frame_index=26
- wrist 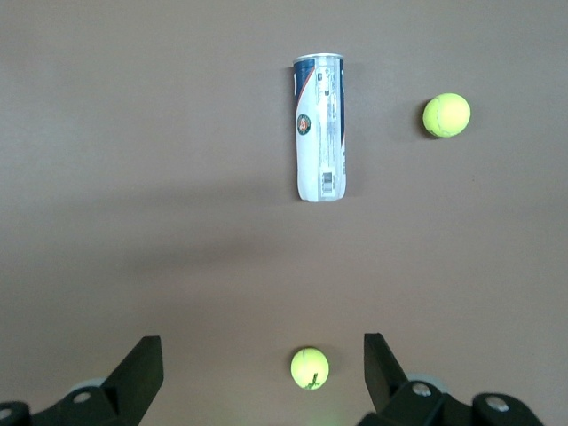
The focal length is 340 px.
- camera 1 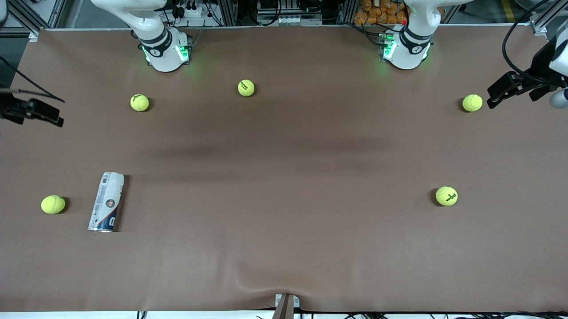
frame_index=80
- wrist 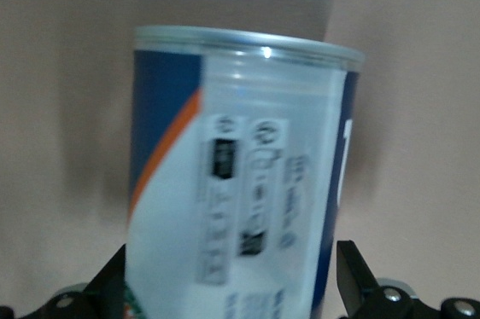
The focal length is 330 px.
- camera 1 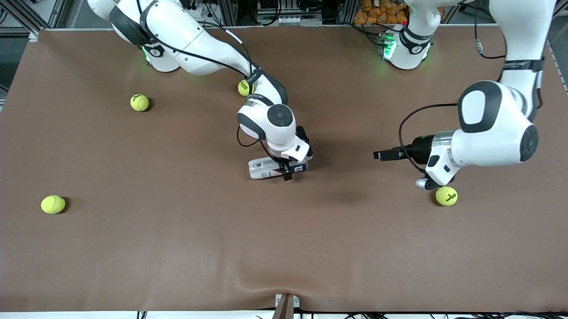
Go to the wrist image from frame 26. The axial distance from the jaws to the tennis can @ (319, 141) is 34.9cm.
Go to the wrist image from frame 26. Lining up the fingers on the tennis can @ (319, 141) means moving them 6.3cm right and 12.5cm up.
